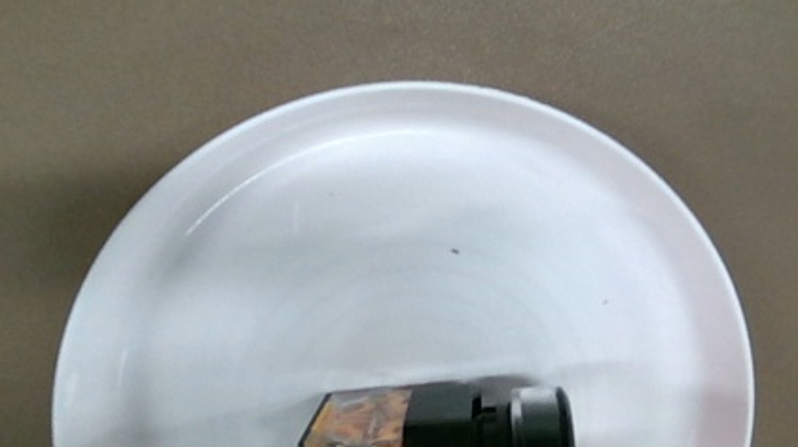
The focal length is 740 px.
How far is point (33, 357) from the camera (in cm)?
19.6
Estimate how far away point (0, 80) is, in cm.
17.9
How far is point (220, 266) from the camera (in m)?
0.194
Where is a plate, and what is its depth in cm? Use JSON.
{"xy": [395, 232], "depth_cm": 19.8}
